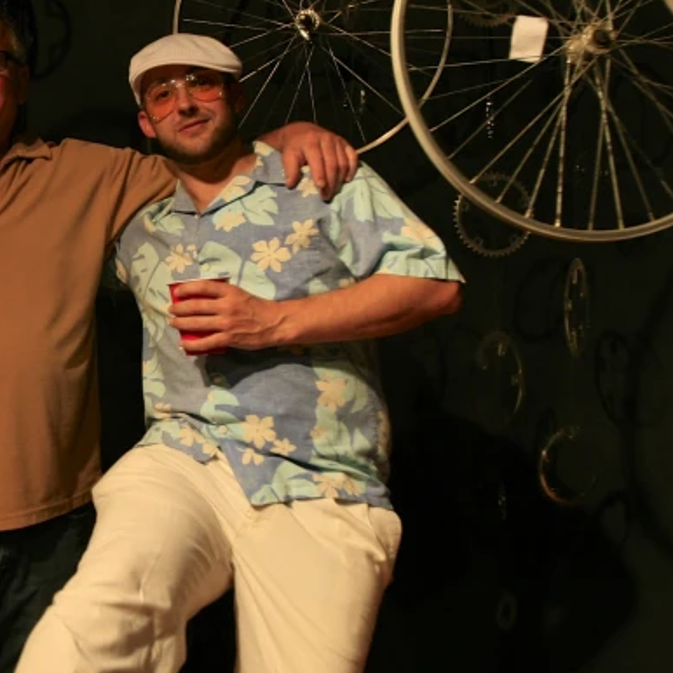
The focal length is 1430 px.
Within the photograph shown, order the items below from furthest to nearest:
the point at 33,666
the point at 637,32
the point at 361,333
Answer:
the point at 637,32, the point at 361,333, the point at 33,666

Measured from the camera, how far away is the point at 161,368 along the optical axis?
111 inches

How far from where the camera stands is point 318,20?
3.64m

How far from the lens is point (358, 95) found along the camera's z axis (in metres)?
3.75

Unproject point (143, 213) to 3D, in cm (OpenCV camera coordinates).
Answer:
(-41, -26, 302)

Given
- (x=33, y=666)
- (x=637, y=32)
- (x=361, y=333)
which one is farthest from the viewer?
(x=637, y=32)

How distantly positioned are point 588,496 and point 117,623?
1530 mm

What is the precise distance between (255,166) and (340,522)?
73 centimetres

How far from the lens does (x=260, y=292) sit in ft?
8.87

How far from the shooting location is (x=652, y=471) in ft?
11.1

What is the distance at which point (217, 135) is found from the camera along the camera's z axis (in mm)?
2802

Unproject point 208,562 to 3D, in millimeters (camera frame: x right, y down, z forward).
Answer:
(-229, 404, 2534)

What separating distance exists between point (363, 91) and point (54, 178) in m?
0.98

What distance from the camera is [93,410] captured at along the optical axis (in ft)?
10.2

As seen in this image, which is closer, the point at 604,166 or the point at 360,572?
the point at 360,572

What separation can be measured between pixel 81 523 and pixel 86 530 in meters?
0.02

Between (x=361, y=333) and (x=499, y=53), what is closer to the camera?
(x=361, y=333)

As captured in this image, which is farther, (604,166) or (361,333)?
(604,166)

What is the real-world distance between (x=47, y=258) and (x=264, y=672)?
1.01m

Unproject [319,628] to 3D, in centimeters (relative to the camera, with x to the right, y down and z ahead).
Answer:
(-3, 52, 251)

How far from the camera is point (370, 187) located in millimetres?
2766

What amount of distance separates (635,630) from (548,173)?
112 cm

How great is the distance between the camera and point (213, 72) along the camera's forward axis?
2805 mm
